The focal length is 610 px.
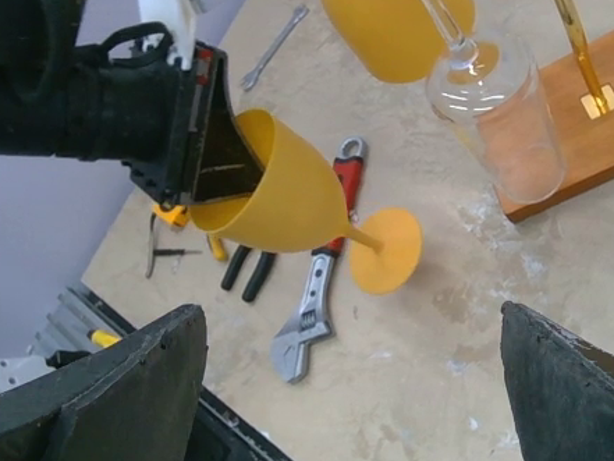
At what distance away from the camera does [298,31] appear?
78.0 cm

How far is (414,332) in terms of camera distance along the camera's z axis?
520 mm

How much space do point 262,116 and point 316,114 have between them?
304 mm

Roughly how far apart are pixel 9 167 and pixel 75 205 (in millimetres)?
97

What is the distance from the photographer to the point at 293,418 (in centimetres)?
56.0

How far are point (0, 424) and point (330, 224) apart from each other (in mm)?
349

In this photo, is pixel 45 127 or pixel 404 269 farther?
pixel 404 269

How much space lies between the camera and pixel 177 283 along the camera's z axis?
73.0 centimetres

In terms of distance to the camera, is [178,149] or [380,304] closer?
[178,149]

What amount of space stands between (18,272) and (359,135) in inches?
19.05

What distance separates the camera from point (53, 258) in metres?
0.837

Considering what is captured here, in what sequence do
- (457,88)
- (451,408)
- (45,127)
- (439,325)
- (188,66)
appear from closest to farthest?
(457,88)
(45,127)
(188,66)
(451,408)
(439,325)

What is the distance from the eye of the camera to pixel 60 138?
33.4 cm

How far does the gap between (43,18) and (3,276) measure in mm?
601

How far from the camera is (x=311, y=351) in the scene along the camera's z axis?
576mm

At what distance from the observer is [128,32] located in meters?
0.357

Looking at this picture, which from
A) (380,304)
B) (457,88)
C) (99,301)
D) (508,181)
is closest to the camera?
(457,88)

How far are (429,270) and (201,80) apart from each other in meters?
0.274

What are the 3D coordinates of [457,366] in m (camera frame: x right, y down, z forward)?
(0.122, 0.110, 0.485)

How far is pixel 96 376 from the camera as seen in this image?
9.8cm

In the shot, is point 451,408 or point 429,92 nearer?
point 429,92

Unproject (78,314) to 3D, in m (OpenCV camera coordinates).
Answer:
(-0.297, 0.109, 0.821)

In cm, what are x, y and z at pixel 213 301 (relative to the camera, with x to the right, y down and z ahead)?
(-10.1, 7.8, 68.1)
